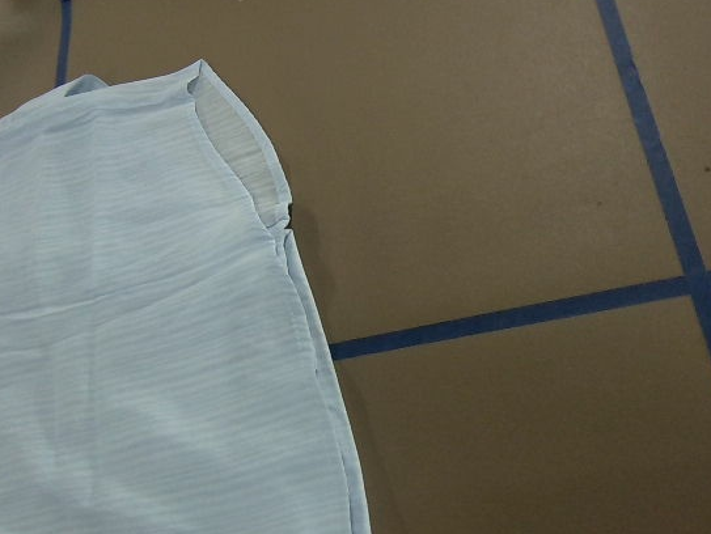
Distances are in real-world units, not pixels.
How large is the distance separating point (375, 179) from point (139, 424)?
0.662 feet

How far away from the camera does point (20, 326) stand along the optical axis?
41.8 centimetres

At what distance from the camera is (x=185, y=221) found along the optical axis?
40.2 cm

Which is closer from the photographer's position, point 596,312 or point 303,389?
point 596,312

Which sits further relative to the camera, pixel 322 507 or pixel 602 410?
pixel 322 507

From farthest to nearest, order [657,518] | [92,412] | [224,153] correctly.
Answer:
[224,153]
[92,412]
[657,518]

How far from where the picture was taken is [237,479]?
33.1cm

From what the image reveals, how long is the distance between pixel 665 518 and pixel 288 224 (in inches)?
9.84

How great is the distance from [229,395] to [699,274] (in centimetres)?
25.5

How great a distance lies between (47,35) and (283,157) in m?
0.27

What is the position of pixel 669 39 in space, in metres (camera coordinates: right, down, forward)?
(0.176, -0.127, 0.331)

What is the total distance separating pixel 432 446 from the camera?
0.30 m

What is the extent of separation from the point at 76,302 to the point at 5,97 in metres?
0.21

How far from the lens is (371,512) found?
306mm

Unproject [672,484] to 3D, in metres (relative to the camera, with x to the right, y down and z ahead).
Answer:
(0.140, 0.097, 0.267)

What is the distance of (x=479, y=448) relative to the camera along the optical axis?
298mm

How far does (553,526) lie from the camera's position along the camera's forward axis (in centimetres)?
27.7

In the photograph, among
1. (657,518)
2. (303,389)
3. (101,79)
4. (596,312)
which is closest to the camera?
(657,518)

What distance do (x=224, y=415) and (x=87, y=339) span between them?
0.12 meters

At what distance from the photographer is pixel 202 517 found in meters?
0.33

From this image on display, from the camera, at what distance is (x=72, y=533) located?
1.157ft

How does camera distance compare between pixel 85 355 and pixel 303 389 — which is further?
pixel 85 355

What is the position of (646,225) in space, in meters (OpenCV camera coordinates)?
(0.148, -0.021, 0.305)
